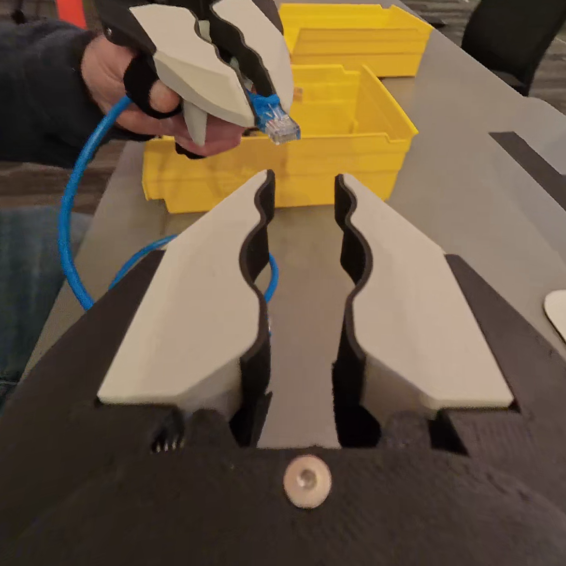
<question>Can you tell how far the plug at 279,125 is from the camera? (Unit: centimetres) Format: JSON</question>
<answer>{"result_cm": 15.0}</answer>
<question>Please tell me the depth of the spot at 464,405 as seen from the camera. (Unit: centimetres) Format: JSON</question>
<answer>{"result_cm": 6.6}</answer>
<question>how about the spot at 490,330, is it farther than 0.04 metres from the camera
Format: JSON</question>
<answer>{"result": true}</answer>
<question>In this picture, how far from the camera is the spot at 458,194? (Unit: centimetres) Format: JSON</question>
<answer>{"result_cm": 48.7}</answer>
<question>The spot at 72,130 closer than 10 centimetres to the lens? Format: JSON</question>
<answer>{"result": false}</answer>
